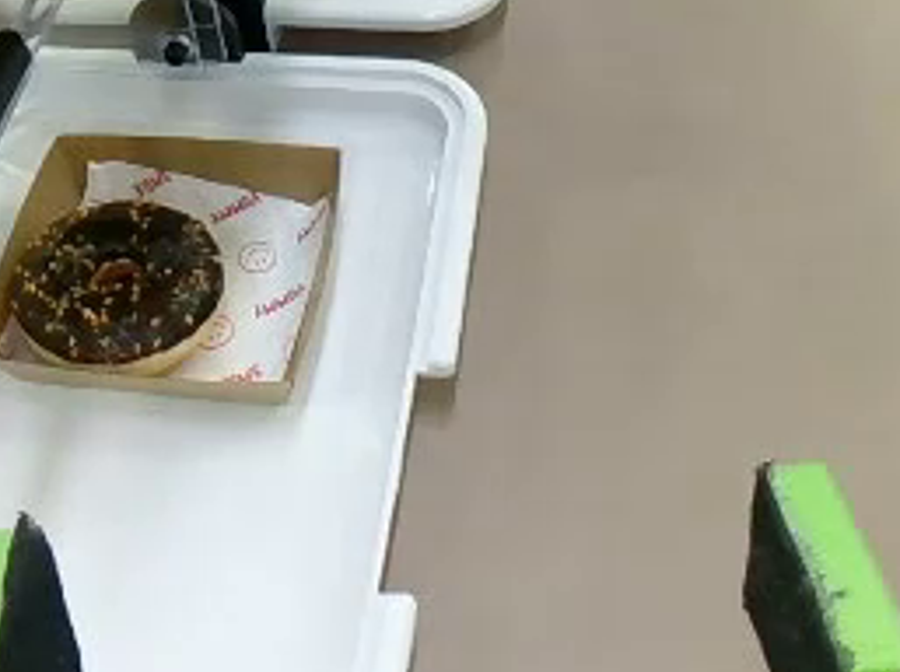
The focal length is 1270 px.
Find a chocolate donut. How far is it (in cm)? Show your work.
Location: (120, 292)
Edge pixels: (12, 288), (222, 288)
Apparent size = 222 - 12 = 210 px
Actual size ≈ 9.2 cm
Distance from the camera = focal length * actual size / apparent size = 1270 * 9.2 / 210 = 55.6 cm
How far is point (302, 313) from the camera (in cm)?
54.3
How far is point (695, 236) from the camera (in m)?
0.569
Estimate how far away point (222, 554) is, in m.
0.474
